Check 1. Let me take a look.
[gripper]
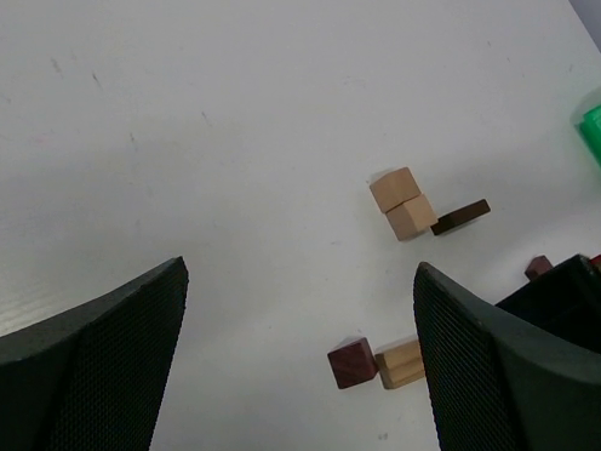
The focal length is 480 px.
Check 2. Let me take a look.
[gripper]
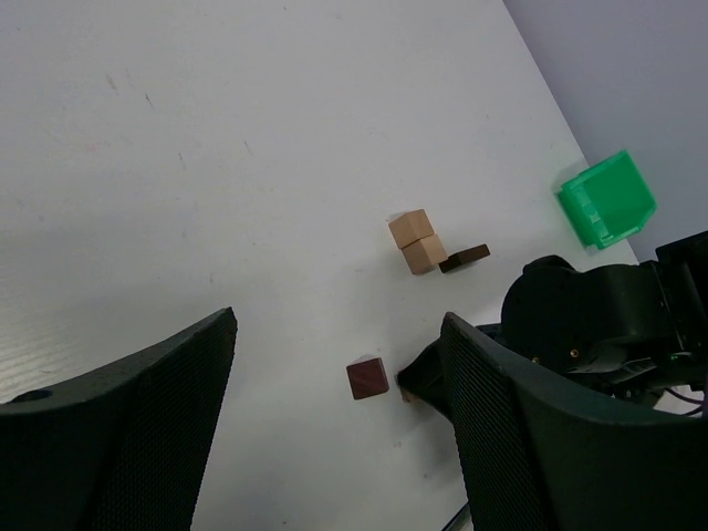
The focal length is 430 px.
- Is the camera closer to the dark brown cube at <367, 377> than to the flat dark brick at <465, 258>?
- yes
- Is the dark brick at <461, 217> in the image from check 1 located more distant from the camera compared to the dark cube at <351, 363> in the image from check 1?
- yes
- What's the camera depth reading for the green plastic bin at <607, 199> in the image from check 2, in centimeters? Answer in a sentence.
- The distance between the lens and the green plastic bin at <607, 199> in the image from check 2 is 78.7 cm.
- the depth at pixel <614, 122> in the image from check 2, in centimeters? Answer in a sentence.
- Pixel <614, 122> in the image from check 2 is at a depth of 83.4 cm.
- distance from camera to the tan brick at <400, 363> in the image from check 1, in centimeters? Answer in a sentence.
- The camera depth at the tan brick at <400, 363> in the image from check 1 is 39.1 cm.
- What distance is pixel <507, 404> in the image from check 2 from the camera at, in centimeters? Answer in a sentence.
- The image puts pixel <507, 404> in the image from check 2 at a depth of 8.4 cm.
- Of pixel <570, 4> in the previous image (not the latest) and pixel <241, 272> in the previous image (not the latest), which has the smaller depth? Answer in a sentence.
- Checking pixel <570, 4> in the previous image (not the latest) against pixel <241, 272> in the previous image (not the latest), the one with less depth is pixel <241, 272> in the previous image (not the latest).
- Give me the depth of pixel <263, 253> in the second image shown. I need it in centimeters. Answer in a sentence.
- The z-distance from the camera to pixel <263, 253> in the second image shown is 36.7 cm.
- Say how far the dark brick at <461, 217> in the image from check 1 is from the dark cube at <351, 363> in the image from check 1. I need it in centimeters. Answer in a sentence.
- The dark brick at <461, 217> in the image from check 1 and the dark cube at <351, 363> in the image from check 1 are 18.1 cm apart.
